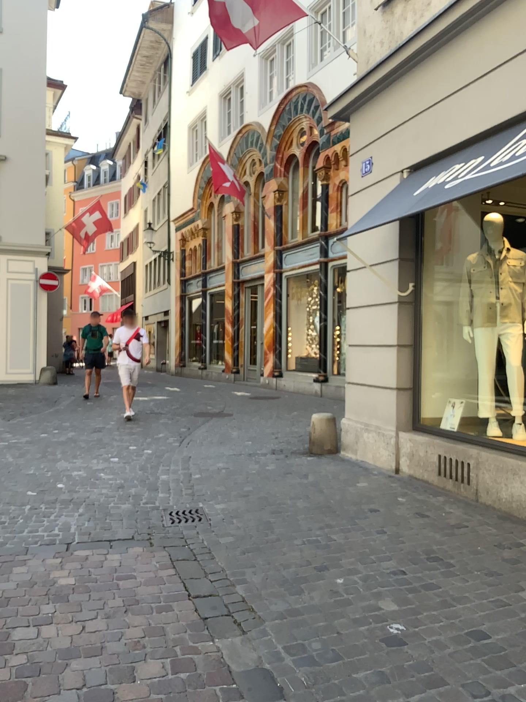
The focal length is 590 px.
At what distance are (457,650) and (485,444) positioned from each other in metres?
2.24

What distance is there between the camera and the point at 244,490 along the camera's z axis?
16.0 ft

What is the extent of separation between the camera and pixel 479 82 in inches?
176

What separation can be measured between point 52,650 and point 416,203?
140 inches

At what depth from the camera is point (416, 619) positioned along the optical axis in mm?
2711

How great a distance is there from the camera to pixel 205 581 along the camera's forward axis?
125 inches

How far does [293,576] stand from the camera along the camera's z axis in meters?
3.23

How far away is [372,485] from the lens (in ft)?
16.2

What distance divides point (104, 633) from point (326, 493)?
2.50 m

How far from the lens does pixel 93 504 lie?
448 centimetres

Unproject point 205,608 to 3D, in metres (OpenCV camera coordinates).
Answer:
(-0.28, 1.26, 2.86)

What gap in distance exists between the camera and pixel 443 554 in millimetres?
3475

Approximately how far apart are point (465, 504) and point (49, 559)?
291 centimetres

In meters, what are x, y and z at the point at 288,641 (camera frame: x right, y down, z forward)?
(0.10, 1.26, 2.55)

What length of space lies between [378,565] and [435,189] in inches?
102

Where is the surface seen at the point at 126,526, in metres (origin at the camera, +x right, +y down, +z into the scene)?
(-0.94, 1.21, 4.02)

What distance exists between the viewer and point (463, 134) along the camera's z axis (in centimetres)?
459
